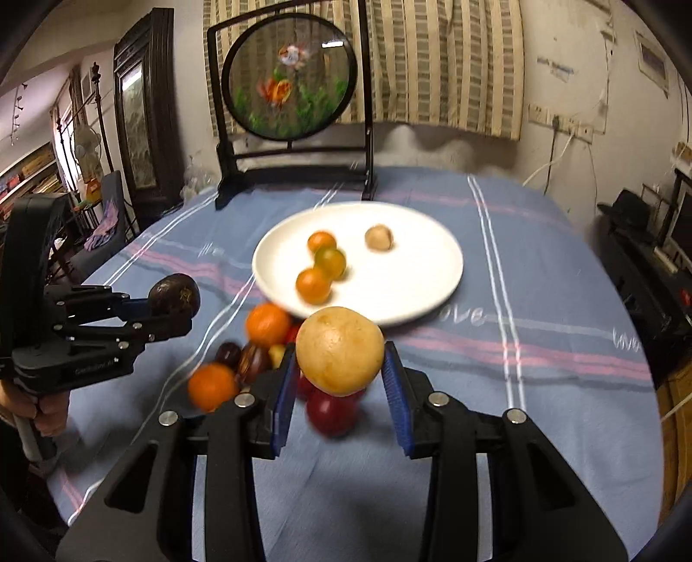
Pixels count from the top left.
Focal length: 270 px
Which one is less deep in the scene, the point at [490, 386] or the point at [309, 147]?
The point at [490, 386]
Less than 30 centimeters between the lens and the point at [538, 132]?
No
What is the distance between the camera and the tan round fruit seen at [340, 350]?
Approximately 10.0 centimeters
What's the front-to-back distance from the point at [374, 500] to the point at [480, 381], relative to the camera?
Approximately 6.1 centimeters
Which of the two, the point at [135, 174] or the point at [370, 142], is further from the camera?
The point at [135, 174]
